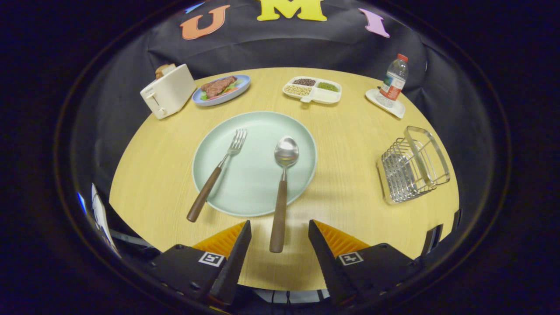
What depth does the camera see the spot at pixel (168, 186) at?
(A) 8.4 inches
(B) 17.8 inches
A
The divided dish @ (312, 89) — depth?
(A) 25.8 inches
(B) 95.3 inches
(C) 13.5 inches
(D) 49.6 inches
C
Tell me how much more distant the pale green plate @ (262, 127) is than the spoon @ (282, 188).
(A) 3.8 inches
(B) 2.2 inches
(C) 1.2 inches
A
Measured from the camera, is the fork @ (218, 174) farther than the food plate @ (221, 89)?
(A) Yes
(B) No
B
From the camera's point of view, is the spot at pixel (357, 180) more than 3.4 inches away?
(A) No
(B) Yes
B
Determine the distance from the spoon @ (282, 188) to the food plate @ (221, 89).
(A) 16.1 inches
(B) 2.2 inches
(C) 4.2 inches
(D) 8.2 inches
A
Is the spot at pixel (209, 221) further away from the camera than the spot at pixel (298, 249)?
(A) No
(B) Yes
B
